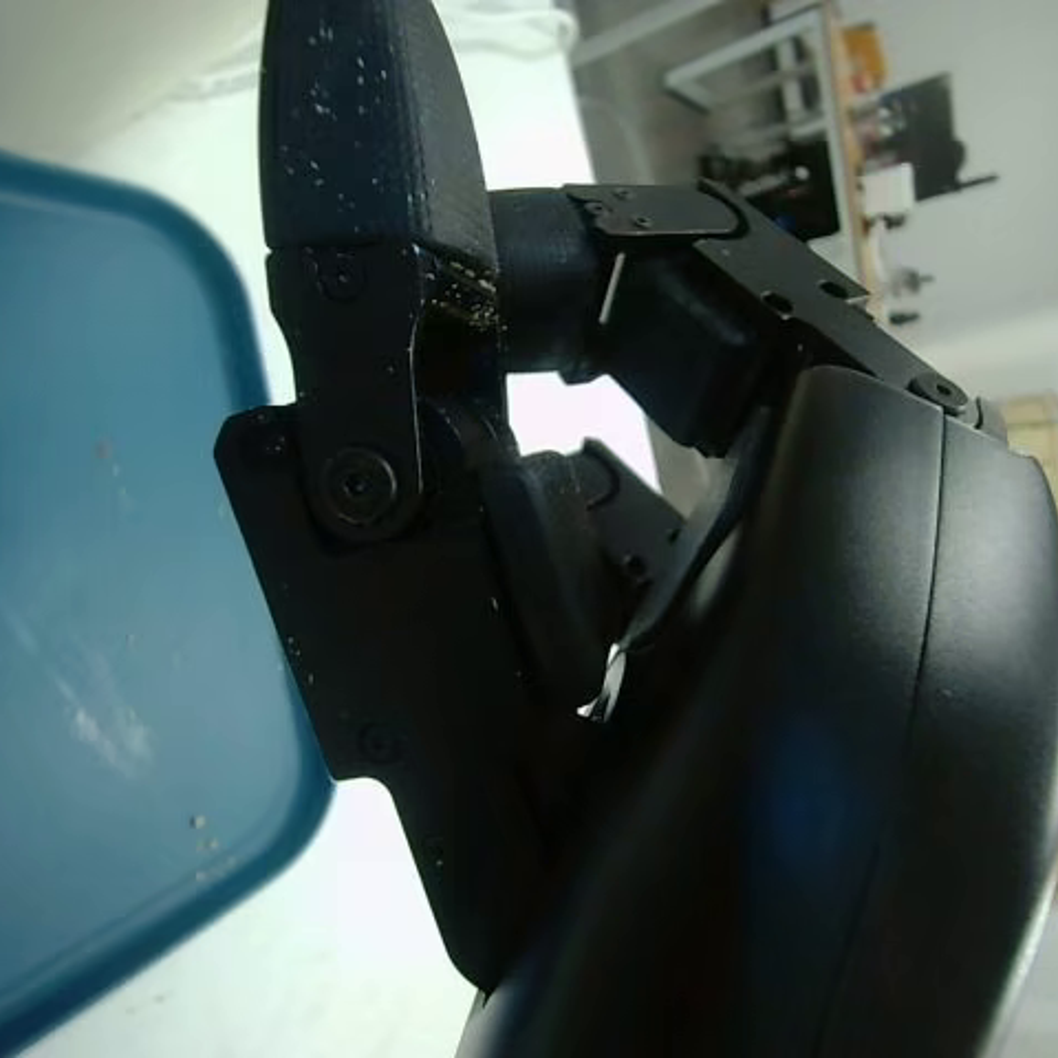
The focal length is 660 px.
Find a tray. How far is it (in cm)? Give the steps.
Position in the image: (67, 618)
Endpoints: (122, 186), (122, 979)
Apparent size = 979 - 186 = 793 px
Actual size ≈ 25.1 cm
Depth = focal length * actual size / apparent size = 660 * 25.1 / 793 = 20.9 cm
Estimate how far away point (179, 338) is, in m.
0.23
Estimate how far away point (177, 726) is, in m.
0.22
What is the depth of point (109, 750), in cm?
20.5
